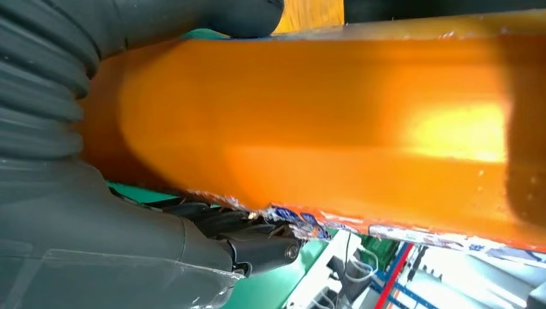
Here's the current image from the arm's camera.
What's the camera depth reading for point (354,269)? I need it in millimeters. 842
